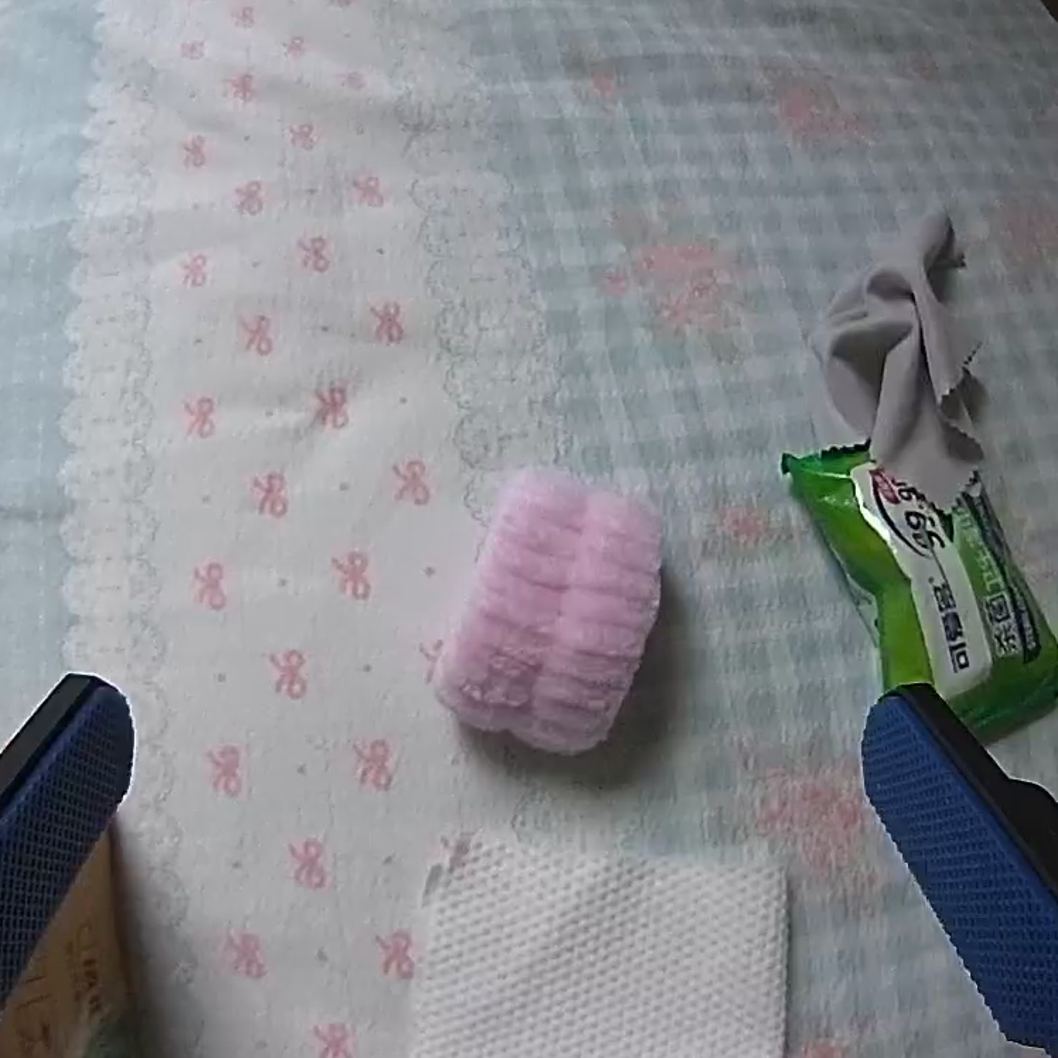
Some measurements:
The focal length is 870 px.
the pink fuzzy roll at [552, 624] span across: 5.1 cm
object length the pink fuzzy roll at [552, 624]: 7.9 cm
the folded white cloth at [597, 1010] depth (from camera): 22.0 cm
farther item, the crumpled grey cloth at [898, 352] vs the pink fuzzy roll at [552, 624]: the crumpled grey cloth
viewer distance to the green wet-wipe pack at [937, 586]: 24.2 cm
